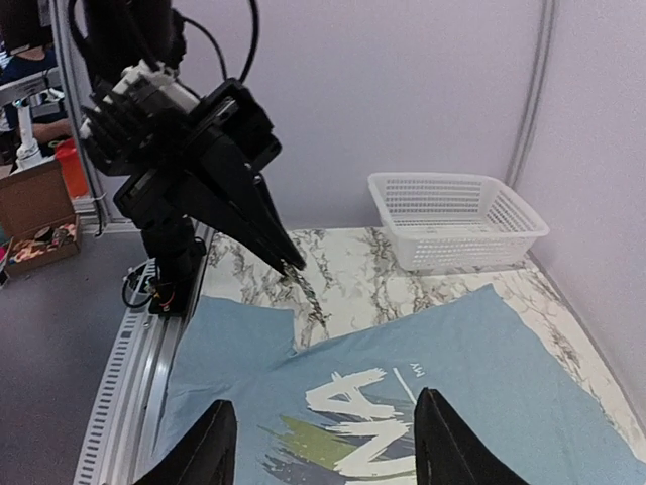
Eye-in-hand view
From the viewpoint of this photo, point (558, 461) is 325 millimeters away.
Point (503, 172) is farther from the camera than point (209, 384) by 363 millimeters.
From the camera's viewpoint, the farther of point (105, 34) and point (347, 434) is point (347, 434).
The distance between the lens and point (257, 72) is 618 millimeters.
The depth of point (489, 46) is 610 millimeters.
In the real scene, point (209, 384) and point (489, 46) are separated by 828 millimeters, point to point.
The real-world distance between point (558, 461) and point (347, 434) is approximately 304 millimeters.
The distance of point (503, 172) from point (257, 72) is about 646 millimeters.
